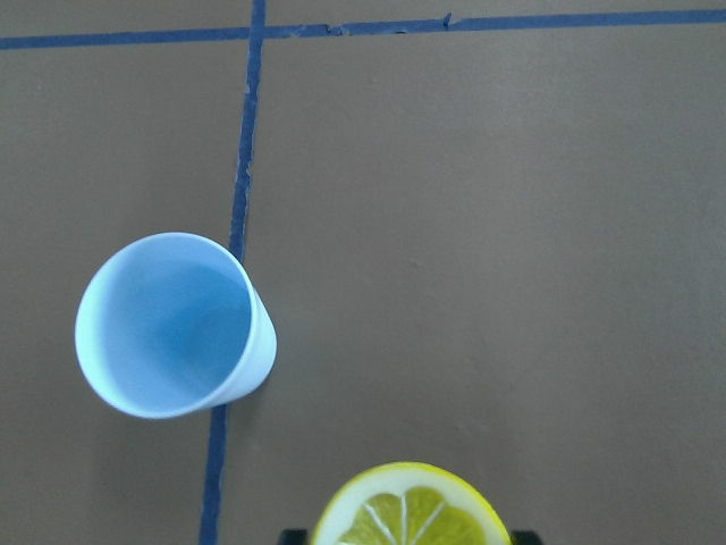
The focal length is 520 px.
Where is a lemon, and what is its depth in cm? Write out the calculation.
Location: (399, 502)
Edge pixels: (329, 503), (488, 503)
Size in pixels = 488 − 329 = 159 px
Actual size ≈ 4.4 cm
Depth = focal length × actual size ÷ size in pixels = 520 × 4.4 ÷ 159 = 14.4 cm
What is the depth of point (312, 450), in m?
0.280
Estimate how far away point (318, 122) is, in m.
0.334
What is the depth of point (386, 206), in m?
0.315
